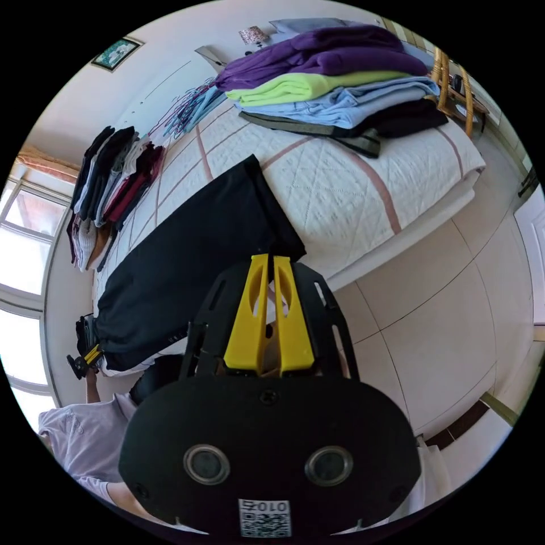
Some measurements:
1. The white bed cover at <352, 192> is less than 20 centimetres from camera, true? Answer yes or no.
yes
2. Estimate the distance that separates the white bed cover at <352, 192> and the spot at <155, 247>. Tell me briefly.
35.7 centimetres or so.
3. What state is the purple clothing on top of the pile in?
Folded and stacked
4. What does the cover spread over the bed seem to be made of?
It seems to be made of quilted fabric.
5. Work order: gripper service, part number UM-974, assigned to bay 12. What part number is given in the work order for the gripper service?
The part number is UM-974.
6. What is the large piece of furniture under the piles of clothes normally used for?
Sleeping
